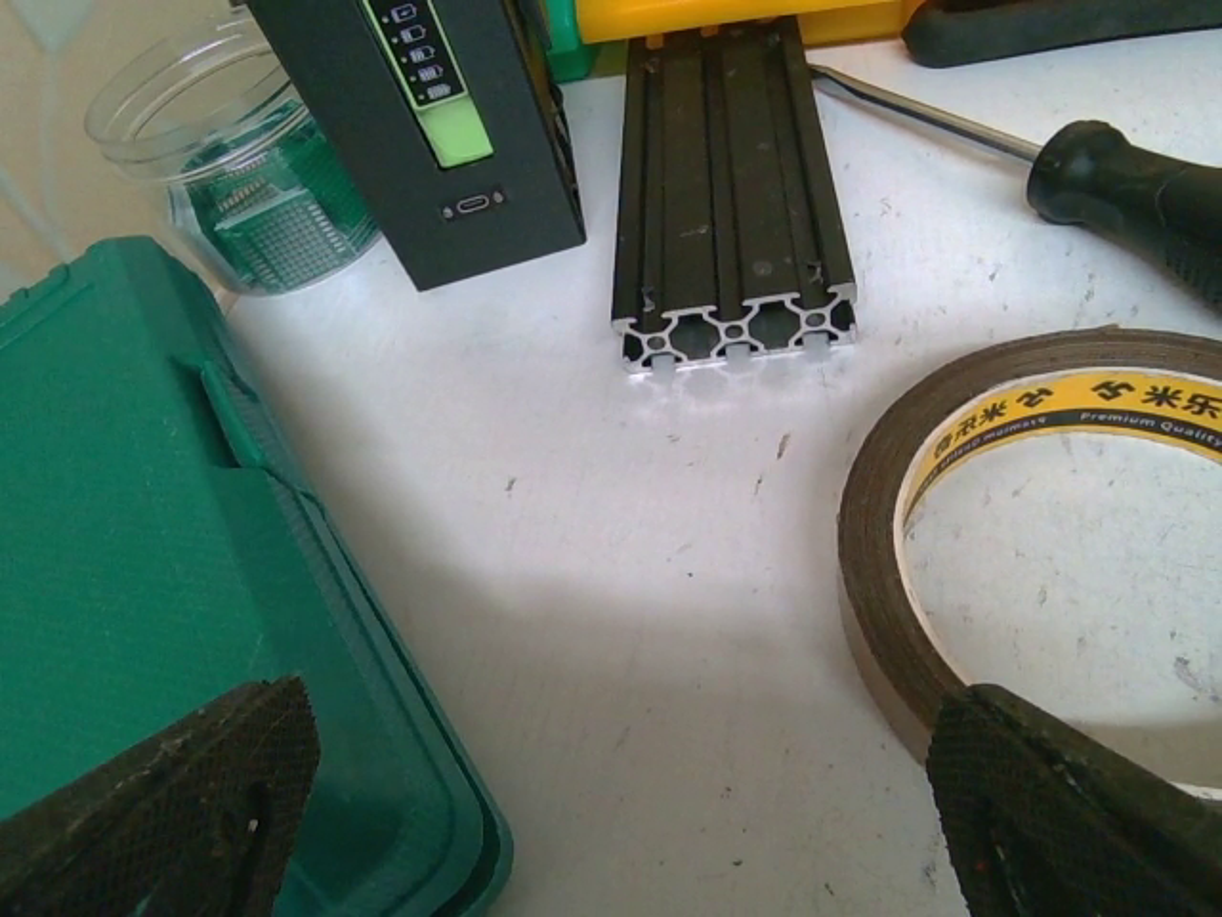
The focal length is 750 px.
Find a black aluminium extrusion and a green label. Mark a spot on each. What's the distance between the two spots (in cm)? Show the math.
Black aluminium extrusion: at (730, 191), depth ≈ 21.1 cm
Green label: at (430, 134), depth ≈ 20.7 cm
Difference in the image plane ≈ 8.6 cm
Depth difference = 21.1 - 20.7 = 0.4 cm
Distance = √(difference in the image plane² + depth difference²) = √(8.6² + 0.4²) = 8.6 cm
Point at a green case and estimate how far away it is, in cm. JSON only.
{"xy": [155, 518], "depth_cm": 15.0}
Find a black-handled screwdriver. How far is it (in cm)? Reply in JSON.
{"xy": [1127, 191], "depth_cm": 17.3}
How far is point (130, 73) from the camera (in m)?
0.285
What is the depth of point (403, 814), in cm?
10.6
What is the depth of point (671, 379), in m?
0.200
